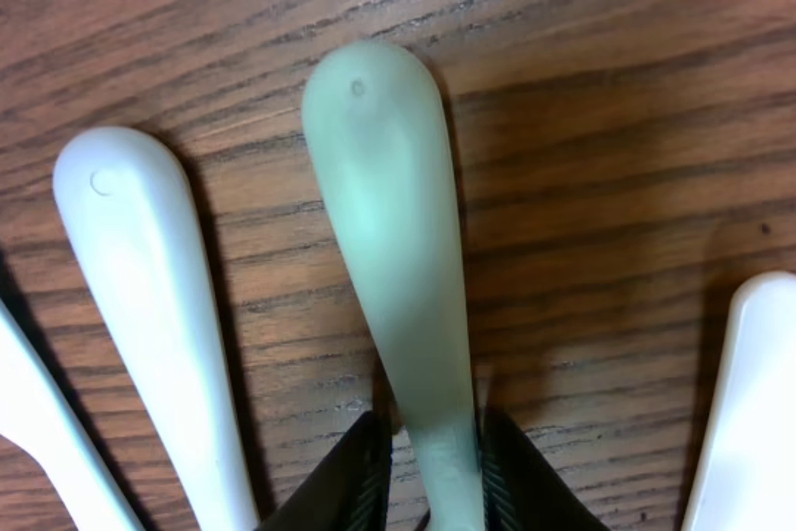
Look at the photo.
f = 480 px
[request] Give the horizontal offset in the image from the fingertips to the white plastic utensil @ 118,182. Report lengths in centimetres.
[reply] left 4.9
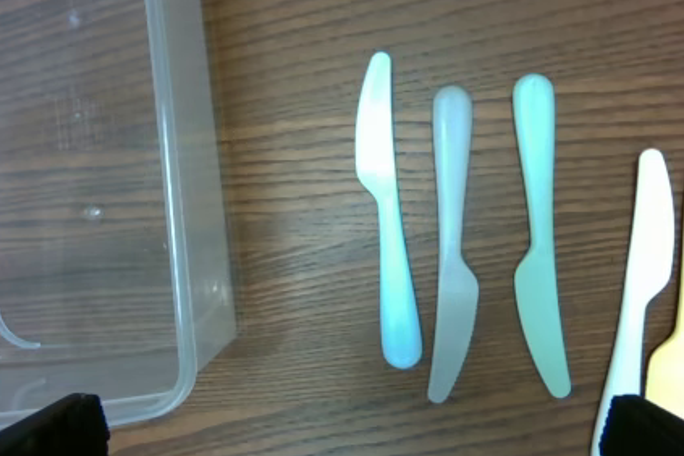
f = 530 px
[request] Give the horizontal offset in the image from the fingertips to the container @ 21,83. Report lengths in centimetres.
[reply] left 20.3
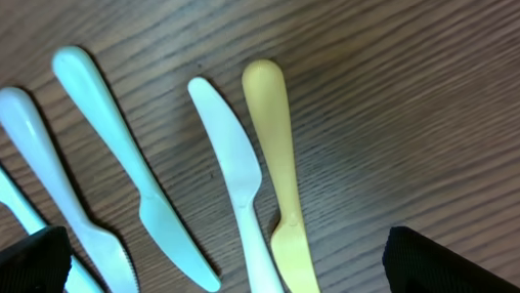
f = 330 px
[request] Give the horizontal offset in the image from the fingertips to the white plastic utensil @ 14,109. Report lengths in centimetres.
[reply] left 11.8
